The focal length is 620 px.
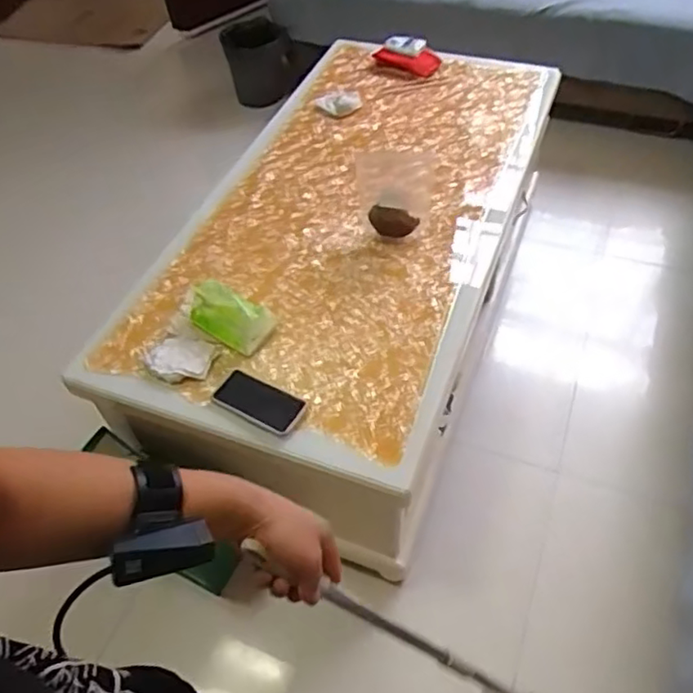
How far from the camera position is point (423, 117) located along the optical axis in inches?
65.32

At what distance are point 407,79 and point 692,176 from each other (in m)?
1.19

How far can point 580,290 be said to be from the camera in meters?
2.68

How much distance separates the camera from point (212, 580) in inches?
51.17

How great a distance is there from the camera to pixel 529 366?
2779 mm

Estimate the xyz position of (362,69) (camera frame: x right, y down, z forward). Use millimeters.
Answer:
(47, -811, 1811)

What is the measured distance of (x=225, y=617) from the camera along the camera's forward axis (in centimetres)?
128.6

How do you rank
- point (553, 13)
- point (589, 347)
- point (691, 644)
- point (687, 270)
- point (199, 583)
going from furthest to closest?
point (589, 347) → point (687, 270) → point (553, 13) → point (199, 583) → point (691, 644)

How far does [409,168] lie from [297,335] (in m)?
0.56

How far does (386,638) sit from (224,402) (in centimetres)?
59.4

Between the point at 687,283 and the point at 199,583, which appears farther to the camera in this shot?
the point at 687,283

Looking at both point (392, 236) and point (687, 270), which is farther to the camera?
point (687, 270)

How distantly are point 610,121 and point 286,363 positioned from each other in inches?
67.27

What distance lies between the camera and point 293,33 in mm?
2361

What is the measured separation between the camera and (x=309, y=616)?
129.3 centimetres

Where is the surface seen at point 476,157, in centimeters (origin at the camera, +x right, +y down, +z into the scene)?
(32.2, -47.0, 153.8)

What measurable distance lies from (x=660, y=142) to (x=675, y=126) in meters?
0.08

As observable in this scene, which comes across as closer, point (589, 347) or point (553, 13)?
point (553, 13)

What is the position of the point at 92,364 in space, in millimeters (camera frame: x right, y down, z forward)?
(-471, 33, 1151)

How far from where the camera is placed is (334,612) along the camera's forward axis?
1.29 meters

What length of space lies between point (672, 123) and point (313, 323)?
1678 mm

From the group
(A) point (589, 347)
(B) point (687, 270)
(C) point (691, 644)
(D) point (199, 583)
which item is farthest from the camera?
(A) point (589, 347)

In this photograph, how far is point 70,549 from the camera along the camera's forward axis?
455 millimetres
